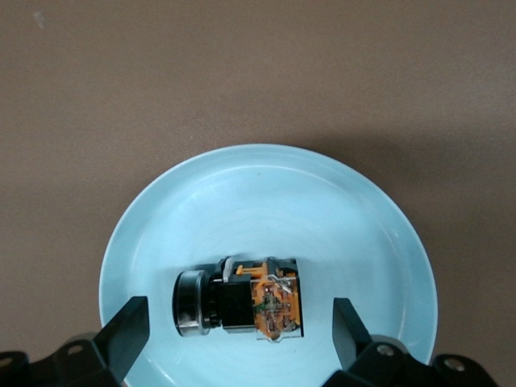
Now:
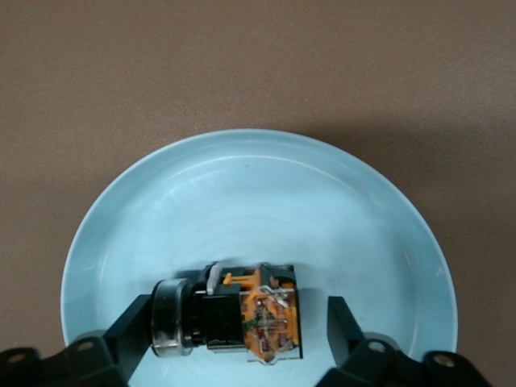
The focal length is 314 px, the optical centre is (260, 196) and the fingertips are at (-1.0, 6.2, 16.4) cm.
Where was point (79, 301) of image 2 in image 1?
[114, 288]
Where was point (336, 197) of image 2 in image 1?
[335, 202]
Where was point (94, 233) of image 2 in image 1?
[127, 232]
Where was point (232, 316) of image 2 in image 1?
[244, 301]
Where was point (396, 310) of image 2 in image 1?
[385, 298]
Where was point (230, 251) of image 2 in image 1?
[242, 247]
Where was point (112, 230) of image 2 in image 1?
[142, 230]
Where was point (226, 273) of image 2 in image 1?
[238, 266]
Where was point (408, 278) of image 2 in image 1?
[396, 271]
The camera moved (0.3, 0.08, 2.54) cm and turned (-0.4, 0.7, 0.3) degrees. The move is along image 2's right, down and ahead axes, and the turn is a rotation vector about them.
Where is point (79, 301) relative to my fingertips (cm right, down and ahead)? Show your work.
In image 1: (114, 288)
Lens distortion: small
Corrected for the turn = (114, 288) rotated by (0.4, -0.7, -0.3) degrees = (110, 287)
Parallax in x = 110 - 79 = 31 px
Pixels from centre = 110 - 260 = -150 px
Depth = (focal length · move right - pixels from centre · move ahead) / parallax = (314 · 0.3 - (-150) · 2.54) / 31 = (94.2 - (-381)) / 31 = 475.2 / 31 = 15.3 cm
Right of the camera = (x - centre x) · depth / focal length = (79 - 260) · 15.3 / 314 = -8.8 cm
Down from the camera = (y - centre y) · depth / focal length = (301 - 196) · 15.3 / 314 = 5.1 cm
Offset = (right, down, depth) - fingertips = (-8.8, 5.1, 15.3) - (-1.0, 6.2, 16.4) = (-7.8, -1.1, -1.1) cm
Between the fingers? no
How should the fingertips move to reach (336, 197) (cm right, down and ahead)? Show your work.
In image 1: (335, 202)
Lens distortion: small
Corrected for the turn = (335, 202) rotated by (0.4, -0.7, -0.3) degrees = (331, 199)
Parallax in x = 331 - 336 = -5 px, too small to triangulate
Depth ≈ 14.5 cm
Right of the camera = (x - centre x) · depth / focal length = (336 - 260) · 14.5 / 314 = 3.5 cm
Down from the camera = (y - centre y) · depth / focal length = (197 - 196) · 14.5 / 314 = 0.0 cm
Offset = (right, down, depth) - fingertips = (3.5, 0.0, 14.5) - (-1.0, 6.2, 16.4) = (4.5, -6.2, -1.9) cm
Between the fingers? no
